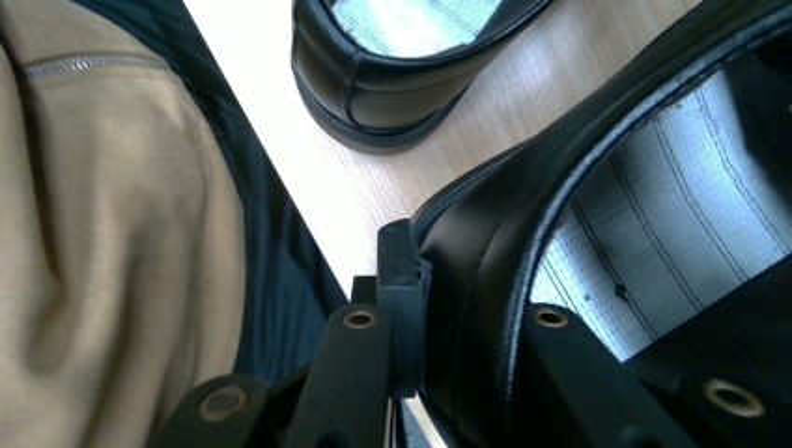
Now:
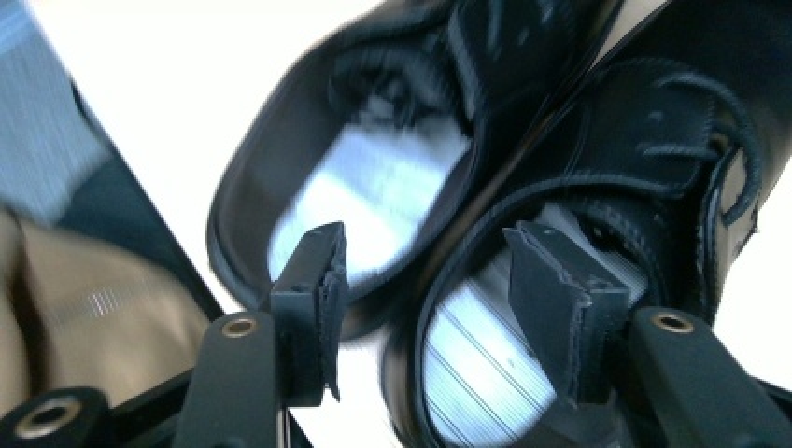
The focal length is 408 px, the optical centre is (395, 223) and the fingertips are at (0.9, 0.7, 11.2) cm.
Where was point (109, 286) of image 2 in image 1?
[99, 55]
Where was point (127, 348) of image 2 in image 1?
[124, 117]
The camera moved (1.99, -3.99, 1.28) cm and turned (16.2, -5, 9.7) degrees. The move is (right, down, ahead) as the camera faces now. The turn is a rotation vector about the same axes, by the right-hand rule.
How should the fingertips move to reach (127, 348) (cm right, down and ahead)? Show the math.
Same point in image 1: (124, 117)
Lens distortion: small
Corrected for the turn = (124, 117) rotated by (-16.2, 5, -9.7) degrees = (173, 277)
Disparity in y = 277 - 348 = -71 px
Pixels from centre = 277 - 223 = 54 px
Depth = (focal length * move down - pixels from centre * move ahead) / disparity = (408 * (-3.99) - 54 * 1.28) / (-71) = (-1627.92 - 69.12) / (-71) = -1697.04 / (-71) = 23.9 cm
Right of the camera: about -15.9 cm
Down from the camera: about 7.4 cm
Offset = (right, down, depth) - fingertips = (-15.9, 7.4, 23.9) - (0.9, 0.7, 11.2) = (-16.8, 6.7, 12.7) cm
Between the fingers? no
